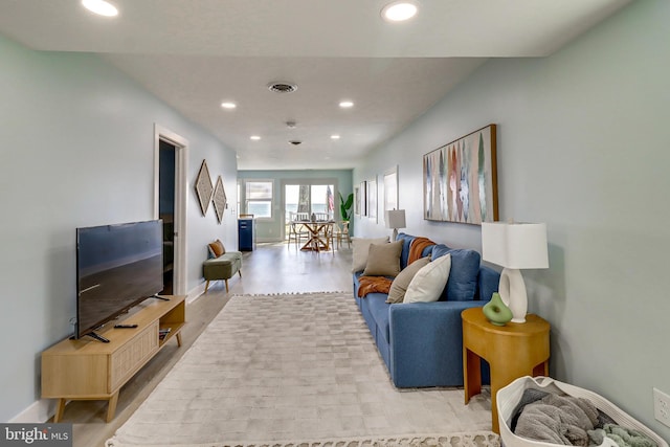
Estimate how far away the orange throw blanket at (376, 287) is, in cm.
321.5
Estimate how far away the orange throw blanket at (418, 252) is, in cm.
341.1
